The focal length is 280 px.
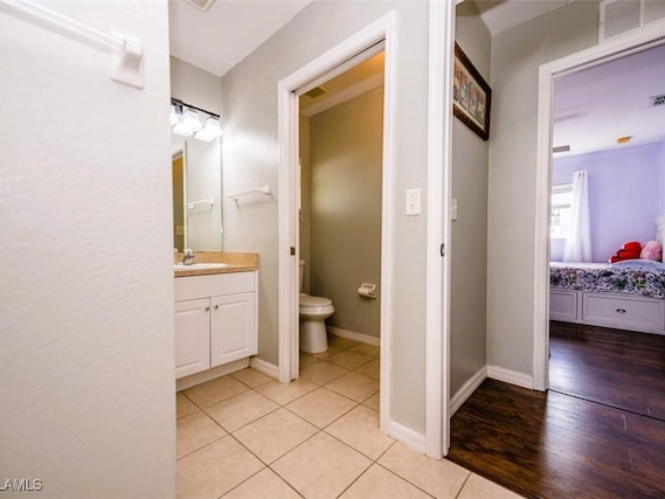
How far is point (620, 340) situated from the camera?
2.74m

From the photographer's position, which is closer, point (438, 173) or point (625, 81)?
point (438, 173)

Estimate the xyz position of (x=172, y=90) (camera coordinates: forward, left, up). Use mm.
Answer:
(2154, 1217, 1211)

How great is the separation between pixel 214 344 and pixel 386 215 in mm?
1394

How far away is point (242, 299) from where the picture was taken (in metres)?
2.02

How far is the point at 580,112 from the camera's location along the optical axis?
10.9 feet

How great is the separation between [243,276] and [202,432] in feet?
3.14

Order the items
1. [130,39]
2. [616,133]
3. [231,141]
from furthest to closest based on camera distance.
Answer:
[616,133] > [231,141] > [130,39]

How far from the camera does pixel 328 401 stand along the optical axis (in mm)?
1663

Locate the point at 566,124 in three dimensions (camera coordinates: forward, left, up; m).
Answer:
(3.63, -3.05, 1.63)

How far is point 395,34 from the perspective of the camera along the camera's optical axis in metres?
1.30

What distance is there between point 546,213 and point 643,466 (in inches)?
50.2

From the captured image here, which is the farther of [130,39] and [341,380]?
[341,380]

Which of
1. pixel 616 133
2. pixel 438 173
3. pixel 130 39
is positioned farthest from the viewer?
pixel 616 133

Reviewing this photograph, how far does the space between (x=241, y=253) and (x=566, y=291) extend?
151 inches

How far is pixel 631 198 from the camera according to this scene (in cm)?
437

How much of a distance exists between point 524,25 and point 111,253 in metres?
2.60

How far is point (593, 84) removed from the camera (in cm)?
272

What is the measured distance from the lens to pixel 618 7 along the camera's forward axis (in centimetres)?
153

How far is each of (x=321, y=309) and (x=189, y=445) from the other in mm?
1293

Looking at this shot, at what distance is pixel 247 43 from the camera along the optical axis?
2.03 m

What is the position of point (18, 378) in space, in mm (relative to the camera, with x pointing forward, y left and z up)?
(618, 681, -279)

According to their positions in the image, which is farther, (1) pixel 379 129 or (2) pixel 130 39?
(1) pixel 379 129
